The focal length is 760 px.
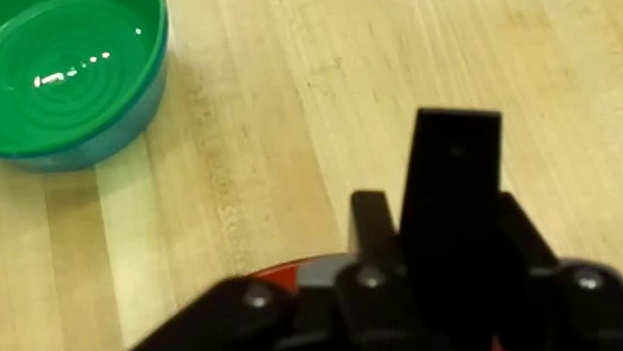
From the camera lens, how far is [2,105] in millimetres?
372

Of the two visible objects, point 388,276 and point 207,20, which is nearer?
point 388,276

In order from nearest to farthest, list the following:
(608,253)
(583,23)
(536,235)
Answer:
(536,235)
(608,253)
(583,23)

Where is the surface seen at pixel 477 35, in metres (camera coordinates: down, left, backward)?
(-0.070, -0.084, -0.383)

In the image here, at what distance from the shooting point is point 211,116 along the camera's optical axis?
1.246 feet

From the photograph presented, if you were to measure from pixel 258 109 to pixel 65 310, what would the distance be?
0.132 m

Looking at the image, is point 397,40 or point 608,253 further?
point 397,40

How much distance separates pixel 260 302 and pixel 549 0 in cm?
31.9

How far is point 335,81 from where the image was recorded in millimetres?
381

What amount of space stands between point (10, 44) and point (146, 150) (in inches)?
3.48

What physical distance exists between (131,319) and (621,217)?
225 mm

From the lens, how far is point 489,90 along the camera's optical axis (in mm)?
372

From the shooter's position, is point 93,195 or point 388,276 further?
point 93,195

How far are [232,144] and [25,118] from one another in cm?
10.1

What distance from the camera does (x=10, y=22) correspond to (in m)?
0.382

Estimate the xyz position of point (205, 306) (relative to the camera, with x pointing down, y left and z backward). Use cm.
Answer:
(2.0, 1.6, -11.6)

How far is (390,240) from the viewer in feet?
0.472

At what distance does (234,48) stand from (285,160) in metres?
0.069

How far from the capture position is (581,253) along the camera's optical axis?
339 millimetres

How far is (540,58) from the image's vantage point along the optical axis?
1.232ft

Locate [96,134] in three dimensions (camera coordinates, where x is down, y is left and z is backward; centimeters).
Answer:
(-1.7, 9.2, -32.4)

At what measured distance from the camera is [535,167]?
1.168ft

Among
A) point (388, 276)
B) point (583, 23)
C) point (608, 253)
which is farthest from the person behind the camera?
point (583, 23)
